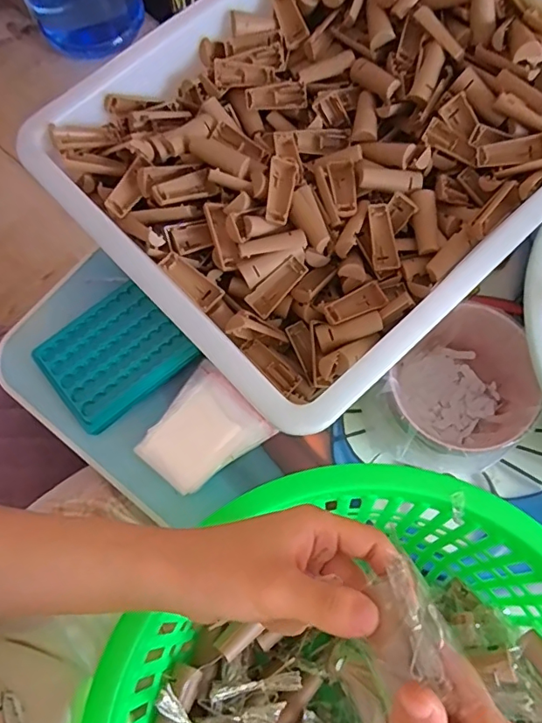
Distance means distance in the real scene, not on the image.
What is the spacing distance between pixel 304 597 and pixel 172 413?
0.817 ft

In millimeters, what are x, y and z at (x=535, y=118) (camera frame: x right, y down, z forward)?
(200, -183, 383)

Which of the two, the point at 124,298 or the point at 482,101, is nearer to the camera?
the point at 482,101

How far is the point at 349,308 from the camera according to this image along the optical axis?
1.265 feet

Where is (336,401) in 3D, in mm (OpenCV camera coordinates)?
(43, 26, 328)

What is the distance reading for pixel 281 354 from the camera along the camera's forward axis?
397mm

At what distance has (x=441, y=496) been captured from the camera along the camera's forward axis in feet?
1.038

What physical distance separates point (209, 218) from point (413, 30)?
236 millimetres

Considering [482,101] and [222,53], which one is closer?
[482,101]

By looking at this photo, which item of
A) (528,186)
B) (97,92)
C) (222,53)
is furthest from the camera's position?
(222,53)

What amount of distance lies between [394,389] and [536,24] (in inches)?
12.11

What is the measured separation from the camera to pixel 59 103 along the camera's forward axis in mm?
412

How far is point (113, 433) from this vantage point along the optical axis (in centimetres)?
45.1

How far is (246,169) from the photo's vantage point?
1.314 feet

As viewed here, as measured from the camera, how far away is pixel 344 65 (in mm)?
453

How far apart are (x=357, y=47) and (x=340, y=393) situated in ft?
1.060

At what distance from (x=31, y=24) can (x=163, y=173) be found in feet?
4.218

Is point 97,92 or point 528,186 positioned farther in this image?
point 97,92

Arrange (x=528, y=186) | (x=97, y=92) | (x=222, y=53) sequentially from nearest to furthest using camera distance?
(x=528, y=186)
(x=97, y=92)
(x=222, y=53)

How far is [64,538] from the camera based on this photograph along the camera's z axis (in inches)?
10.93

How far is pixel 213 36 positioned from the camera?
17.88 inches

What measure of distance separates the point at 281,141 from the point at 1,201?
3.106 feet

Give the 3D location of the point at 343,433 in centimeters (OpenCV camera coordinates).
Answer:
(6.4, 6.4, 44.4)
